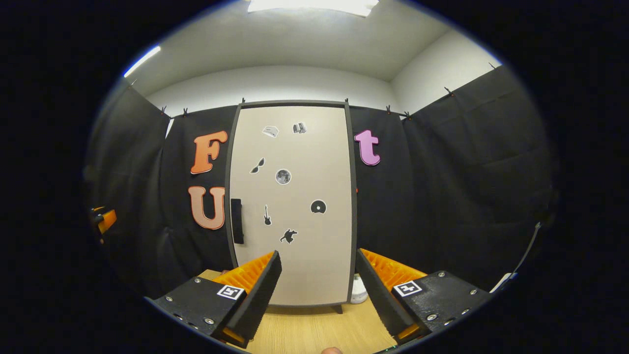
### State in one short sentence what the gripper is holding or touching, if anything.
The gripper does not appear to be holding or touching anything.

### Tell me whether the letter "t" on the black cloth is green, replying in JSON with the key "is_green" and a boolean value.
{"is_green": false}

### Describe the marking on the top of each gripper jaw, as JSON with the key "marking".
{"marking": "a square black-and-white fiducial-style tag"}

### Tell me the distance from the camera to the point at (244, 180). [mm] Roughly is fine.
399 mm

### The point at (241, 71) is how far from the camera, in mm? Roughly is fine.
1427 mm

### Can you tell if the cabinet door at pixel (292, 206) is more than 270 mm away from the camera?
yes

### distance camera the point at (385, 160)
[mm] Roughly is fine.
1082 mm

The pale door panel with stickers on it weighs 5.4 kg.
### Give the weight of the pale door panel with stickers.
5.4 kg

